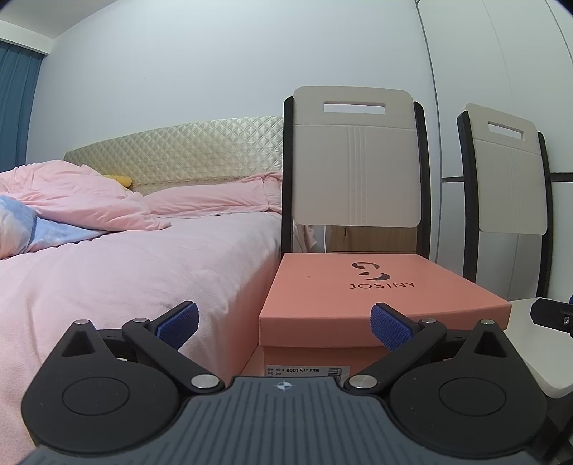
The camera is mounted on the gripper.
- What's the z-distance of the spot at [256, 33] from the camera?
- about 130.0 cm
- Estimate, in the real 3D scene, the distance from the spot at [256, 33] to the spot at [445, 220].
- about 159.7 cm
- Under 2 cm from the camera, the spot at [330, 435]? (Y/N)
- N
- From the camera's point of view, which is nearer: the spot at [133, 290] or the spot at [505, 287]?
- the spot at [133, 290]
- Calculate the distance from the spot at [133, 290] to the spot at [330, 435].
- about 22.1 cm
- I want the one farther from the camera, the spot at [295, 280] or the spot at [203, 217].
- the spot at [203, 217]
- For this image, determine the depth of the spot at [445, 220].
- about 132.0 cm
